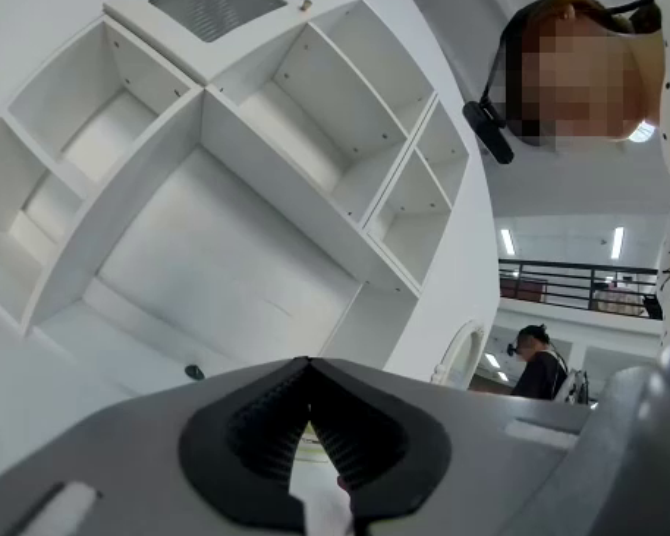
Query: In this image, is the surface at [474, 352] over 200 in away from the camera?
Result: no
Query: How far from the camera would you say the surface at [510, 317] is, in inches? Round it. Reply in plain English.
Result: Relative to the camera, the surface at [510, 317] sits at a depth of 130 in.
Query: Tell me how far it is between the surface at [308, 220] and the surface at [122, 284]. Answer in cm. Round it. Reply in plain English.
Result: The estimated distance from the surface at [122, 284] to the surface at [308, 220] is 49 cm.
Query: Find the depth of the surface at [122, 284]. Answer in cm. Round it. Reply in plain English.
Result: From the viewpoint of this photo, the surface at [122, 284] is 39 cm away.
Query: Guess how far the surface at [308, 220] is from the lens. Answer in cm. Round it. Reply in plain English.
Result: From where the picture was taken, the surface at [308, 220] is about 54 cm away.
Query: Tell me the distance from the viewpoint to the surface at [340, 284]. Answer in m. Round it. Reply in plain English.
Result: The surface at [340, 284] sits 0.76 m from the camera.
